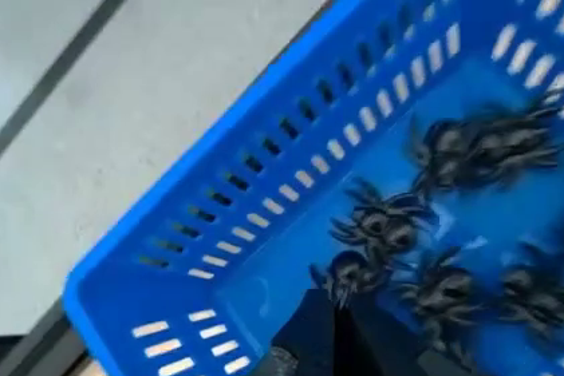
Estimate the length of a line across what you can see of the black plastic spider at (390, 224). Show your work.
True size ≈ 2.2 cm
Opposite edges: (355, 207), (416, 238)
Size in the image = √((416 − 355)² + (238 − 207)²) = 68 px
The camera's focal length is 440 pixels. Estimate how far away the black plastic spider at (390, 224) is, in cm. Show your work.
Distance from the camera = focal length × true size / size in the image = 440 × 2.2 / 68 = 14.2 cm
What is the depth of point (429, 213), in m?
0.14
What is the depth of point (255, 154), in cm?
11.9
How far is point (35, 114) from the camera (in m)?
1.35
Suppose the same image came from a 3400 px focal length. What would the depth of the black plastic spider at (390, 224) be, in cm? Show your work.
Distance from the camera = focal length × true size / size in the image = 3400 × 2.2 / 68 = 110.0 cm
